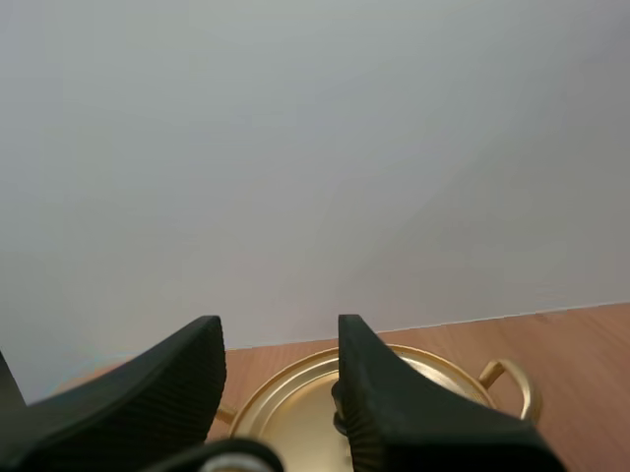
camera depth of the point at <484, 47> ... 33.7 centimeters.
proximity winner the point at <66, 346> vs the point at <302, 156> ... The point at <302, 156>.
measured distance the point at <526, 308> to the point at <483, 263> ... 7.8 centimeters.
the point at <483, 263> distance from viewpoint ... 41.4 centimeters.
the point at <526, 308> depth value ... 43.1 centimeters.
